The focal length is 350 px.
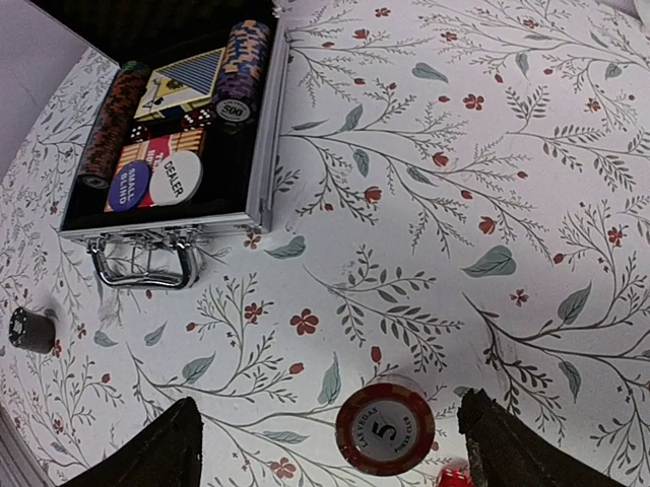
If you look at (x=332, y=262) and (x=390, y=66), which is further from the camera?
(x=390, y=66)

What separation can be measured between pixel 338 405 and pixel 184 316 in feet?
0.41

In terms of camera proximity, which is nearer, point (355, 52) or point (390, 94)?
point (390, 94)

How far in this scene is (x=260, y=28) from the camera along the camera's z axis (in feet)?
0.85

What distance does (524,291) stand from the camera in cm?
18.4

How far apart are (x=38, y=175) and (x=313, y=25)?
15.76 inches

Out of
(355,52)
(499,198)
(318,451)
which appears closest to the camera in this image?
(318,451)

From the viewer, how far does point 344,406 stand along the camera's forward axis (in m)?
0.13

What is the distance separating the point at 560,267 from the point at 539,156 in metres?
0.08

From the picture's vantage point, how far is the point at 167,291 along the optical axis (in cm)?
24.0

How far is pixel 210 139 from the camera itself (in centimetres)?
25.8

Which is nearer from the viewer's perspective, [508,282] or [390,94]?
[508,282]

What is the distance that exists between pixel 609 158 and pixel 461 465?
0.23m

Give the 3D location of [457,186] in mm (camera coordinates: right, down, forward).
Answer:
(86, -36, 215)

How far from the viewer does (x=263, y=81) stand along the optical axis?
25.3 cm

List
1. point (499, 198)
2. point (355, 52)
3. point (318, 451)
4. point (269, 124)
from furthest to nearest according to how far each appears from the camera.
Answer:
1. point (355, 52)
2. point (269, 124)
3. point (499, 198)
4. point (318, 451)

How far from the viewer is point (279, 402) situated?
19.7 centimetres

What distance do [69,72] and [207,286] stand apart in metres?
0.52

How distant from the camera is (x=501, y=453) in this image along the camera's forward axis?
0.222ft

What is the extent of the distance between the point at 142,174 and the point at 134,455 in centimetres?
23.7

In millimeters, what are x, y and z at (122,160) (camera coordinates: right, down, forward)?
(-181, -71, 264)

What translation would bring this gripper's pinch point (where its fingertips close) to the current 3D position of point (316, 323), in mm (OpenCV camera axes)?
(-8, -2, 115)

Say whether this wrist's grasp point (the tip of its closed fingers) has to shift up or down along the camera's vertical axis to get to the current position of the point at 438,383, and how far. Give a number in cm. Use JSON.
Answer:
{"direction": "down", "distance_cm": 2.9}

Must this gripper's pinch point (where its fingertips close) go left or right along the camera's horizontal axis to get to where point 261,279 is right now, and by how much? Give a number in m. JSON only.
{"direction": "left", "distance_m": 0.045}

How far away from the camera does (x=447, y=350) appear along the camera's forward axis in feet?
0.61

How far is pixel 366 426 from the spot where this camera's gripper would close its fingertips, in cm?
3.8

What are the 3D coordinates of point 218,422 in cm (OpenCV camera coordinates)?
(-7.2, 12.0, 20.1)
